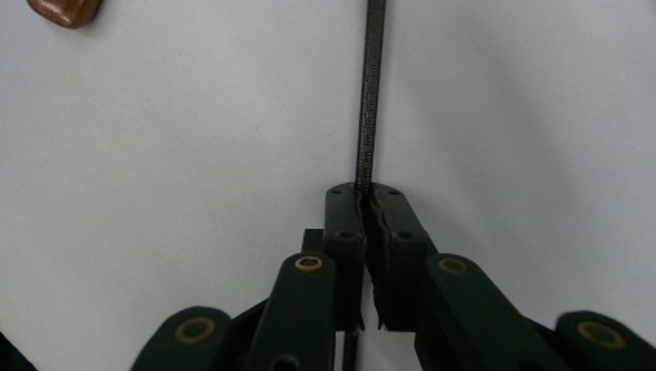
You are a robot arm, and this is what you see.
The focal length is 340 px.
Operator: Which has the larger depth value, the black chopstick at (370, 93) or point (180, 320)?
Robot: black chopstick at (370, 93)
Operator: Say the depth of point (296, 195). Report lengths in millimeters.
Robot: 102
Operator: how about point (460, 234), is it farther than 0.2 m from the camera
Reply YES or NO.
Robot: NO
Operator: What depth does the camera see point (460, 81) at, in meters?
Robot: 0.097
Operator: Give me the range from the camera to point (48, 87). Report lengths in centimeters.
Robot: 9.8
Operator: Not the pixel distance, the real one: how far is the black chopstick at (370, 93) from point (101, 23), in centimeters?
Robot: 7.9
